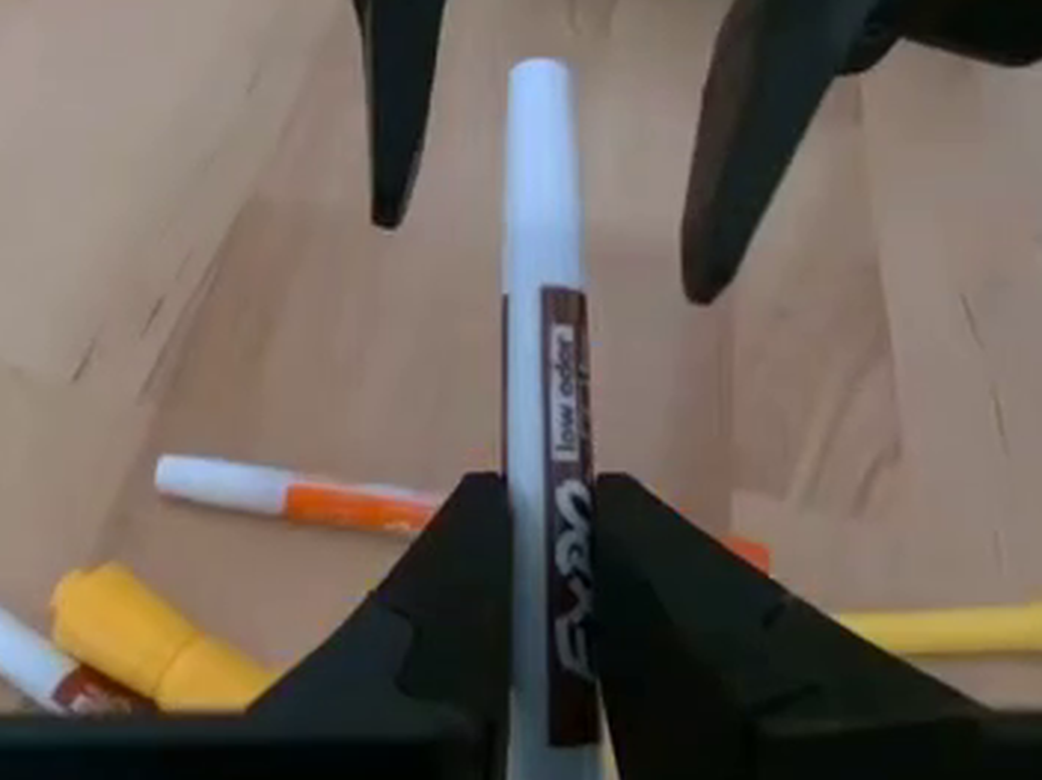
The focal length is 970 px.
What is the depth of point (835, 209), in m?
0.300
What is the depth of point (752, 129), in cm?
13.0
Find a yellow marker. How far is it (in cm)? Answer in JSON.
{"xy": [120, 630], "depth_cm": 17.8}
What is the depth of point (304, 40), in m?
0.310
